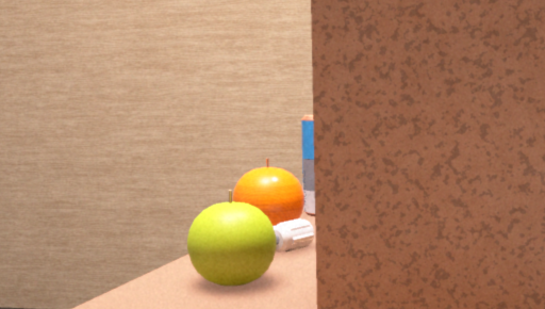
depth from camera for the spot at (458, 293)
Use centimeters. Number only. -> 44
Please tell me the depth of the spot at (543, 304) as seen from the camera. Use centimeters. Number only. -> 42
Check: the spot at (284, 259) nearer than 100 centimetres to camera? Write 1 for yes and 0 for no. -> 1
